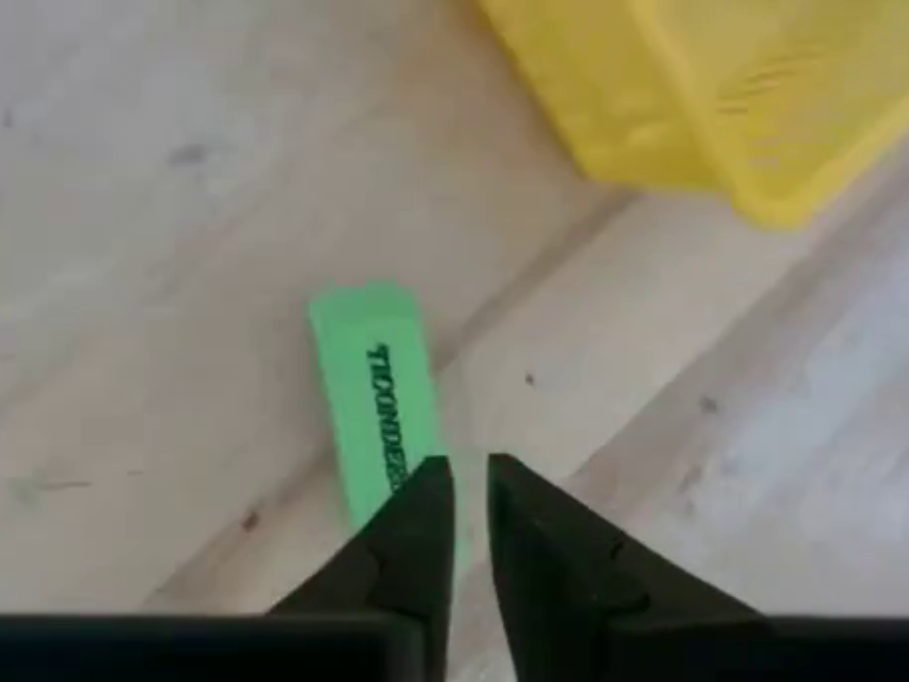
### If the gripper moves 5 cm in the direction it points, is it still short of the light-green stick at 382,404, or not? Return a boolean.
False

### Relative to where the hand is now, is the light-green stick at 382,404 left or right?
Left.

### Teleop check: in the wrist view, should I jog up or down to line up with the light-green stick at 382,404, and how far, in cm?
Up 0.4 cm.

